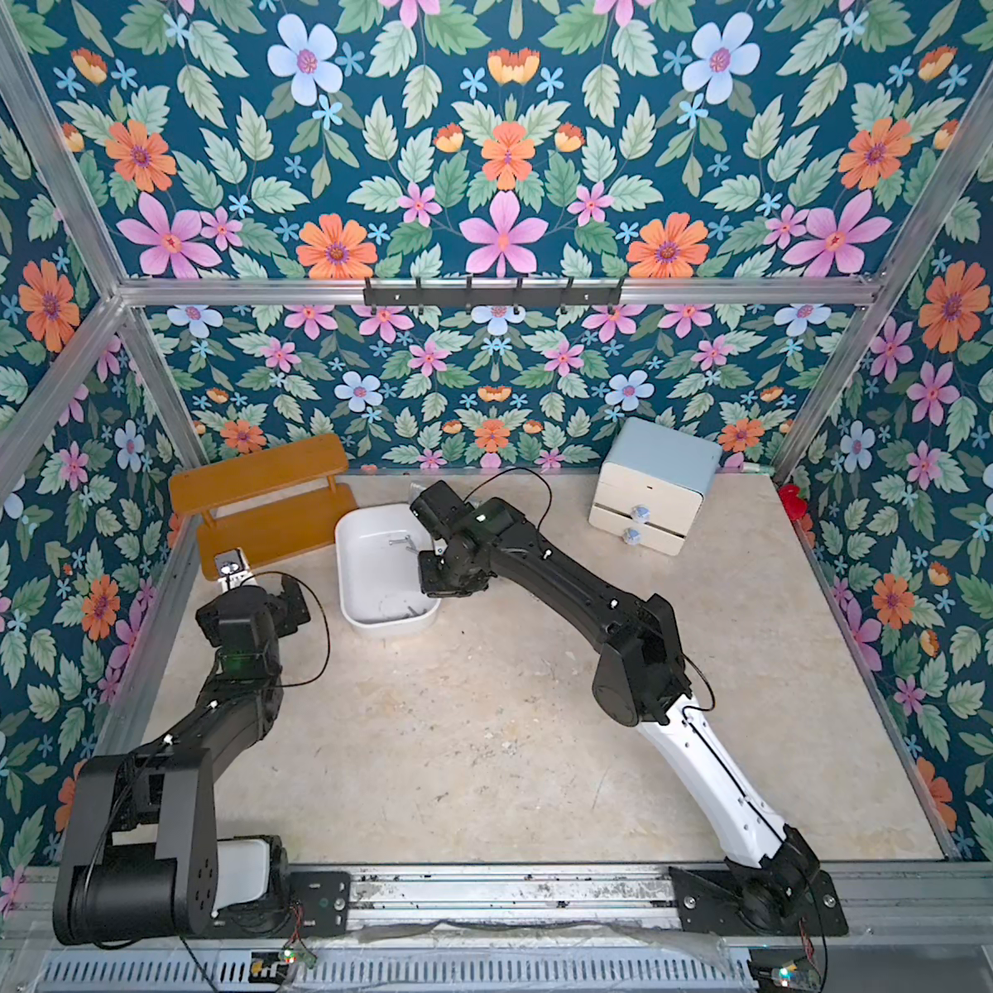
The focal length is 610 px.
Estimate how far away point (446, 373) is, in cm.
109.5
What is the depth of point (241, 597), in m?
0.712
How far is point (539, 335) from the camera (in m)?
1.033
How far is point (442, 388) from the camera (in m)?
1.113
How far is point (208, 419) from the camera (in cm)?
116.3
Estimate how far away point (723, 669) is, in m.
0.955
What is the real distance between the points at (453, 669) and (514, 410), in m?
0.501
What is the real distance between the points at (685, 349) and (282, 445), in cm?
77.4
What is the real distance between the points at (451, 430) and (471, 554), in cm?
50.0
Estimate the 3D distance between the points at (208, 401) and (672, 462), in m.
0.844
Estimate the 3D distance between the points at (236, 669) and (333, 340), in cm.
58.9
